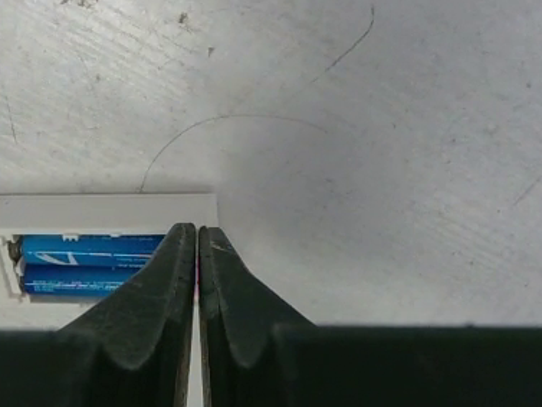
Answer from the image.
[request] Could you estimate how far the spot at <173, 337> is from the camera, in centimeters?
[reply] About 8.6 centimeters
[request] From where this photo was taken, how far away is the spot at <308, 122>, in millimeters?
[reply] About 161 millimeters
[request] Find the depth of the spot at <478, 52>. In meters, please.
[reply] About 0.151 meters
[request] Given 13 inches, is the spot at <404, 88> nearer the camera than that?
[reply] Yes
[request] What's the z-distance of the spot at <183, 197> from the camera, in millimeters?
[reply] About 171 millimeters
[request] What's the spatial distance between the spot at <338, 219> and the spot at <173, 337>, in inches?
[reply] About 3.9 inches
